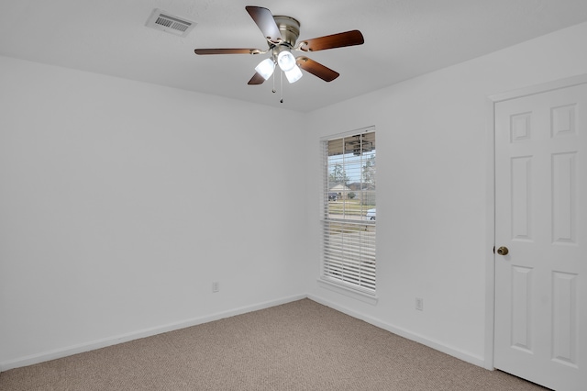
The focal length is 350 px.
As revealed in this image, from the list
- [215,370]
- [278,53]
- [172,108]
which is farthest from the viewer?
[172,108]

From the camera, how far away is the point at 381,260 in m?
3.70

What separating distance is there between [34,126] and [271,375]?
287 cm

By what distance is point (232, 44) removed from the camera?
2.59 m

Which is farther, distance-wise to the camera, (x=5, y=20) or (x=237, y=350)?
(x=237, y=350)

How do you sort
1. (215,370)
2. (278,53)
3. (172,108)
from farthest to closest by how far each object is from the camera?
(172,108), (215,370), (278,53)

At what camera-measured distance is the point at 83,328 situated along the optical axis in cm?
315

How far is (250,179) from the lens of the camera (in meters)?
4.21

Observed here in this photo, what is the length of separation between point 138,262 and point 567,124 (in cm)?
377

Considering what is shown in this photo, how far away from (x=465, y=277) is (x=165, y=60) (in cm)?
313

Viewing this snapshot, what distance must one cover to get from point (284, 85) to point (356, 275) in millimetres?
2298

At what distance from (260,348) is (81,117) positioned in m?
2.68

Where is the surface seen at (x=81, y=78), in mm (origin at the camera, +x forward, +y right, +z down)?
(3131, -1923, -1059)

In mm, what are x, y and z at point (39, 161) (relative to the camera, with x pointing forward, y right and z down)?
(2959, -2171, -287)

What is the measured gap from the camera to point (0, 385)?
2.59 metres

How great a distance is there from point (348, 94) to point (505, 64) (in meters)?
1.59

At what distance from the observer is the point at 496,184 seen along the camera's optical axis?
9.03 ft

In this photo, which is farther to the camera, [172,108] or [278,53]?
[172,108]

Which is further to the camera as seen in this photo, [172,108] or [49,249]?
[172,108]

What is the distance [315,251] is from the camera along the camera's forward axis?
15.1ft

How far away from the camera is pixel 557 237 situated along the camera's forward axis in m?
2.45

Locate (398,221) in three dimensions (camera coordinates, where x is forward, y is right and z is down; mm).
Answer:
(3523, 1070, 266)

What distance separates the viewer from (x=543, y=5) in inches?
81.2
